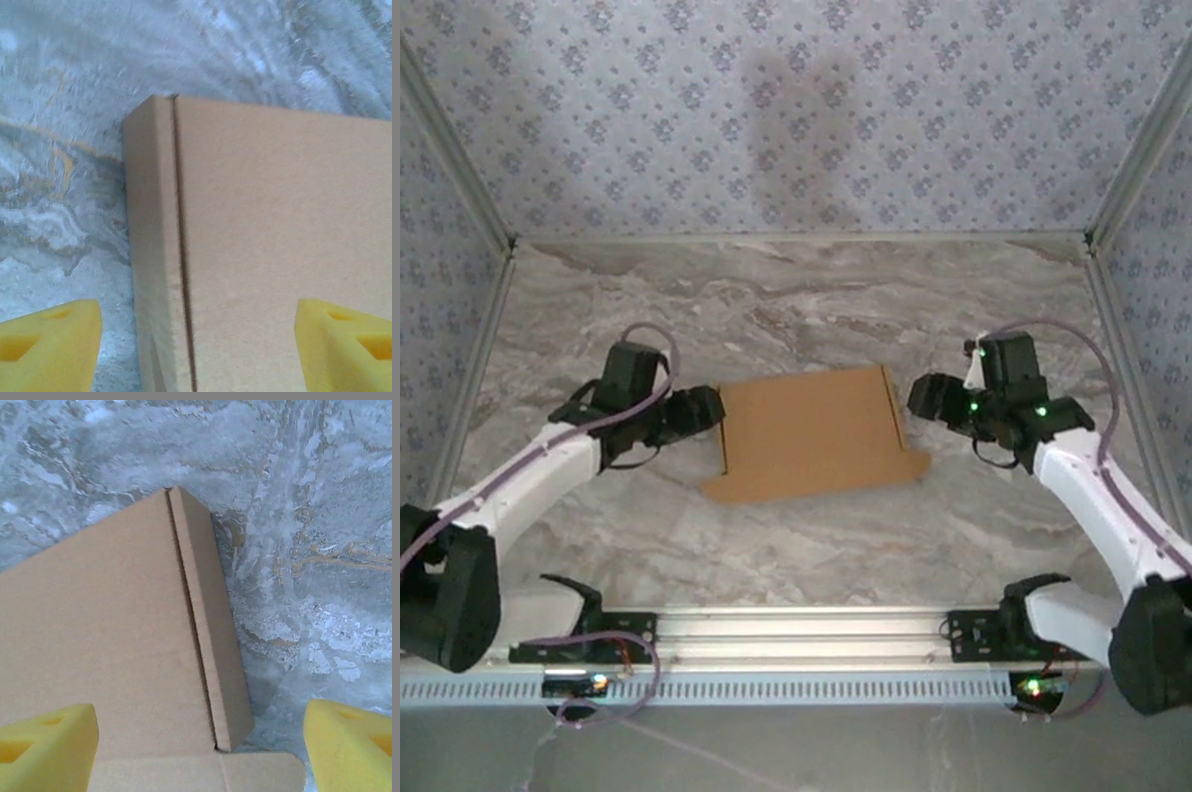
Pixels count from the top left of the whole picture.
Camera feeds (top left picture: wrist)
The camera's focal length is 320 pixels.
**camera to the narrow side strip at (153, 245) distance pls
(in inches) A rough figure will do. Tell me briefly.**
Estimated at 6 inches.

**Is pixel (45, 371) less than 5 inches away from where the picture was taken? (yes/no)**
Yes.

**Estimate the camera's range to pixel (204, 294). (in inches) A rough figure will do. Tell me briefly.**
Close to 6 inches.

